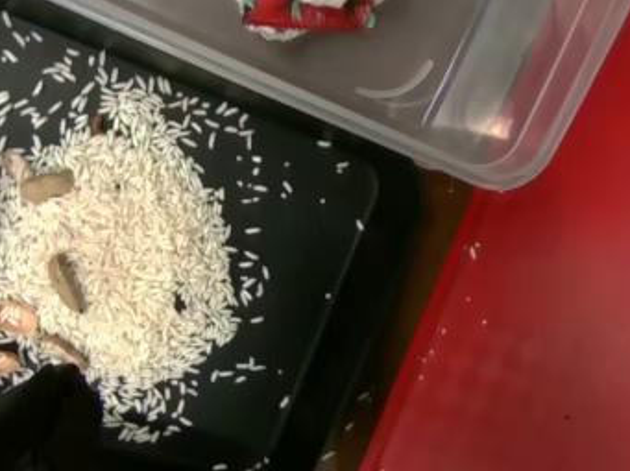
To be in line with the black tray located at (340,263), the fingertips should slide 21 mm to the left.
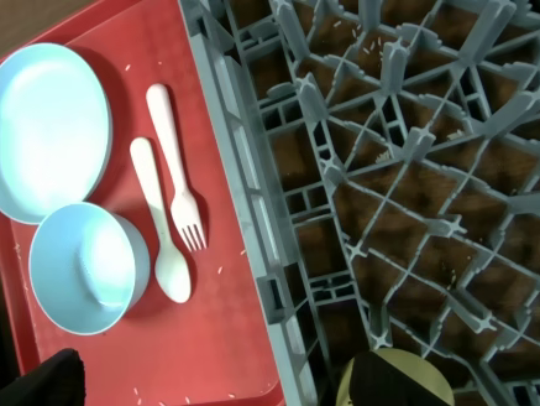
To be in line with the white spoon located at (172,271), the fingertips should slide 42 mm to the left.
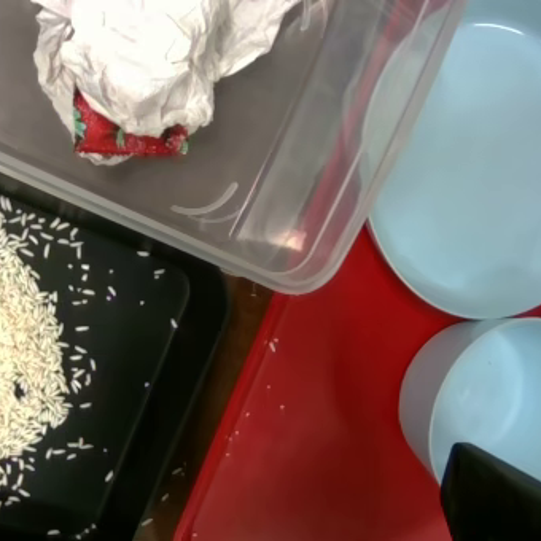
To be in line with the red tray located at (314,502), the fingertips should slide 74 mm to the right.
